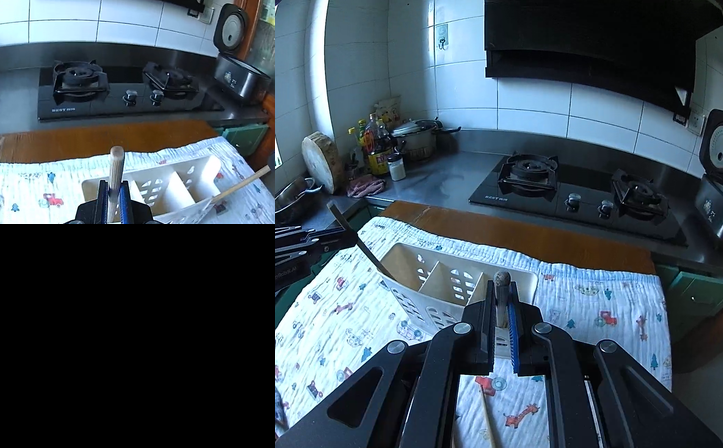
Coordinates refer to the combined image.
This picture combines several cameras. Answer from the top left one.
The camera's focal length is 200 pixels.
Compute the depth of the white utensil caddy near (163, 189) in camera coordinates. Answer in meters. 0.269 m.
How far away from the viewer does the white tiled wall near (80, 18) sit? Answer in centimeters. 84.0 cm.
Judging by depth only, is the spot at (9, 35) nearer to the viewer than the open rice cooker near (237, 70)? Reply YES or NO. YES.
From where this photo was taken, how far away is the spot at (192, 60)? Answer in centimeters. 118.8 cm.
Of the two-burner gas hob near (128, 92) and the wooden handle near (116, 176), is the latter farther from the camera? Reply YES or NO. NO.
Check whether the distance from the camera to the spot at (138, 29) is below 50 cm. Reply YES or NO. NO.
